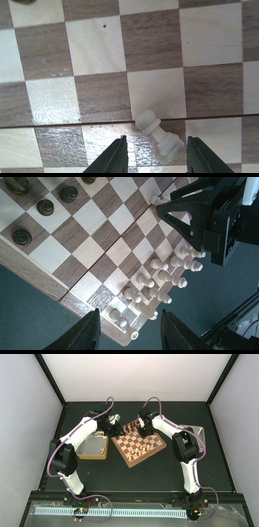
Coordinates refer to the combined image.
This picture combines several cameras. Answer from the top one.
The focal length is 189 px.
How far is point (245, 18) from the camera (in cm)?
9.3
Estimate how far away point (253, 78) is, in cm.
9.8
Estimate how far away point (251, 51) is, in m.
0.095
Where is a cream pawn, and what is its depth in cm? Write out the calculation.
Pixel: (160, 136)
Endpoints: (140, 114), (175, 157)
Size in the image = √((175 - 140)² + (157 - 114)²) = 55 px
Physical size ≈ 2.9 cm
Distance from the camera = focal length · physical size / size in the image = 189 · 2.9 / 55 = 10.0 cm
